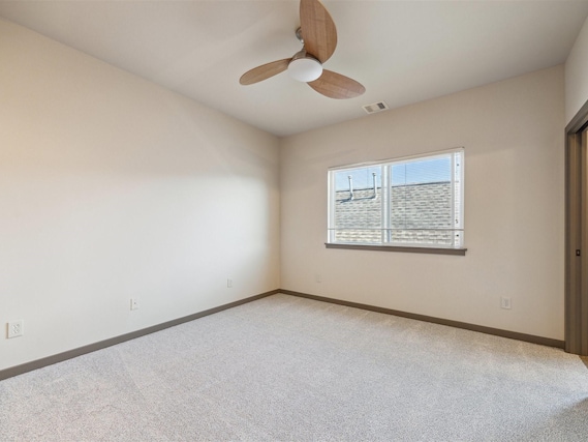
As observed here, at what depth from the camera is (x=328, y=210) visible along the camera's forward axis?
166 inches

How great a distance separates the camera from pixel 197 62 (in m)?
2.66

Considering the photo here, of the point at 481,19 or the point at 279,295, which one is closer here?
the point at 481,19

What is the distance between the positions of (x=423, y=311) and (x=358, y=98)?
8.53 feet

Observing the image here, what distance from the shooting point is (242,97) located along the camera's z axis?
11.0ft

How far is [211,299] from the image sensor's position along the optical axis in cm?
367

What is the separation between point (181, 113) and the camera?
335 centimetres

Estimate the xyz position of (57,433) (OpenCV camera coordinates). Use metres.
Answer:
(-1.28, 1.15, 1.60)

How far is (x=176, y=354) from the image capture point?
100 inches

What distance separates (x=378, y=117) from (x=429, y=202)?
1.29 metres

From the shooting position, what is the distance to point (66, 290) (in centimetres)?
249

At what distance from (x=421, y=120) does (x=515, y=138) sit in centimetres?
98

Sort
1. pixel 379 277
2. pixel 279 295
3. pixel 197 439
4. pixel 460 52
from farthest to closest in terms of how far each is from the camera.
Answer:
pixel 279 295
pixel 379 277
pixel 460 52
pixel 197 439

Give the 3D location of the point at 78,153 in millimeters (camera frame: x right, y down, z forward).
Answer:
(-1883, -588, 2576)

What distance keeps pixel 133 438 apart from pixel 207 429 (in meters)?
0.37

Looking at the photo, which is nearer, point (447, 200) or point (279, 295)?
point (447, 200)

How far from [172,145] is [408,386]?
325 cm

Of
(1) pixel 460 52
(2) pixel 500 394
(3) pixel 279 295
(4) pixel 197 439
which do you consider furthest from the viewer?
(3) pixel 279 295

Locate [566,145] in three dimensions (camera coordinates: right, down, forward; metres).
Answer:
(2.43, -0.67, 2.39)

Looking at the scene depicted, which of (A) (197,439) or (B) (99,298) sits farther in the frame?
(B) (99,298)

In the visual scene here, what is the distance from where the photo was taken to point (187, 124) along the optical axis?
3.42 meters

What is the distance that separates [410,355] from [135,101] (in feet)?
11.8

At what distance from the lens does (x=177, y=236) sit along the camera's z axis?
3.33 m
